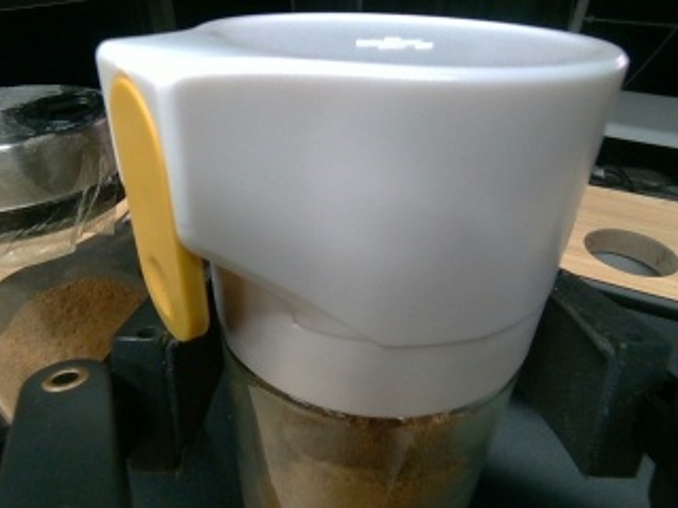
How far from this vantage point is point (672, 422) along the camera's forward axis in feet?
0.216

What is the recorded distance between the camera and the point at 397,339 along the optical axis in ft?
0.200

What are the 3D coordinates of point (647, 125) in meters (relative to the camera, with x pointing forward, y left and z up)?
(1.487, -0.982, 0.409)

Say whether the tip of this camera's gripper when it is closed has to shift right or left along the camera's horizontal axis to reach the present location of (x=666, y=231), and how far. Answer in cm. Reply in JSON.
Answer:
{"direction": "right", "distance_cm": 21.0}

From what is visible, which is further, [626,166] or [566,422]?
[626,166]

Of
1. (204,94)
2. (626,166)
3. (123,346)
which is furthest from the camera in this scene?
(626,166)

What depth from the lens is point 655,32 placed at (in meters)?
1.384

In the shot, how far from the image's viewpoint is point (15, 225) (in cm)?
9.3

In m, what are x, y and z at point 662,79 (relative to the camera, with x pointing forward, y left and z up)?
(1.440, -0.996, 0.540)

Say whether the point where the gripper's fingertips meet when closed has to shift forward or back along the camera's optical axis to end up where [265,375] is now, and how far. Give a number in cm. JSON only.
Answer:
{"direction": "back", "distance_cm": 4.3}

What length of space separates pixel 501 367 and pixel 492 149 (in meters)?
0.038

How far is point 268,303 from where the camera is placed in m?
0.062

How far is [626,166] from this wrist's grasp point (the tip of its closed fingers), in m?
2.079

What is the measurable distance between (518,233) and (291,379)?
37 mm

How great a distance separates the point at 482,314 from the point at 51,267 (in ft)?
0.308

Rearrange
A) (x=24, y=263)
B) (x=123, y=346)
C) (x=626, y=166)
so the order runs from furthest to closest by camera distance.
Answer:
(x=626, y=166) → (x=24, y=263) → (x=123, y=346)

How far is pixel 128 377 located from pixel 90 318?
4.2 cm

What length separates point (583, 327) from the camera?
75mm

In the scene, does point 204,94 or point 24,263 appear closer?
point 204,94

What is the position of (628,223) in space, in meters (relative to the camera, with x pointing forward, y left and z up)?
(0.317, -0.196, 0.021)

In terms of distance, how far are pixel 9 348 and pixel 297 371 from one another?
8.6 cm

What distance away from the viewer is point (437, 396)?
69mm

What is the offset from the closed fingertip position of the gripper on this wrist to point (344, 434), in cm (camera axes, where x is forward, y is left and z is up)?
(-4.2, 0.5, -2.1)

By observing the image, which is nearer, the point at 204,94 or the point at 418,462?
the point at 204,94

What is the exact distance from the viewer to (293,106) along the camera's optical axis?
0.149 feet

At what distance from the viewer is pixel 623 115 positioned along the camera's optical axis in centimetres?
150.4

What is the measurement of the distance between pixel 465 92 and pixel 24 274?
101mm
